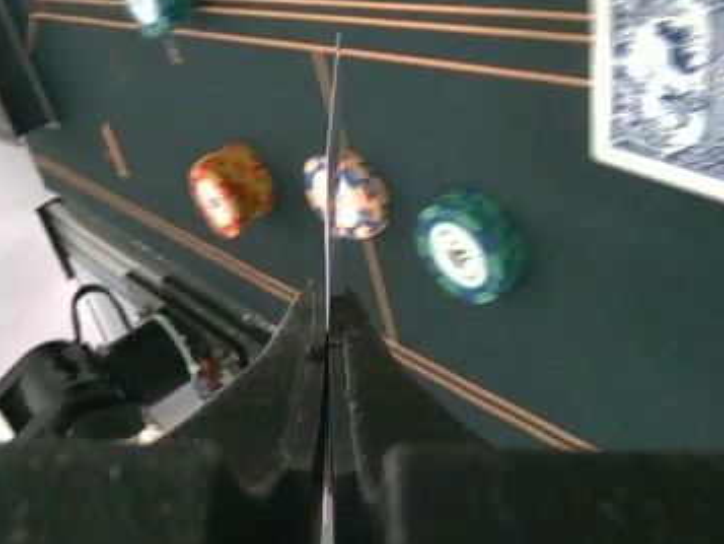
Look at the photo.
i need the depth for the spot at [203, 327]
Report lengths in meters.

Estimated at 0.611 meters.

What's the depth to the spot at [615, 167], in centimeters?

Looks like 22.9 centimeters.

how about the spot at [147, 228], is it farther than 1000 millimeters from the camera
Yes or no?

No

